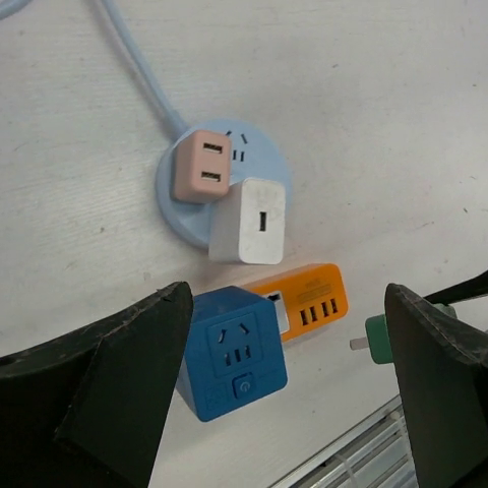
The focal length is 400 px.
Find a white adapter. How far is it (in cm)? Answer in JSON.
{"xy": [246, 234], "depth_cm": 24.7}
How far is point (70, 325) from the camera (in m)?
0.27
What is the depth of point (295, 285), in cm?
32.5
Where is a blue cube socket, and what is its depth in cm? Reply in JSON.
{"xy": [233, 366], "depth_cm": 23.1}
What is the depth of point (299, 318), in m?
0.33
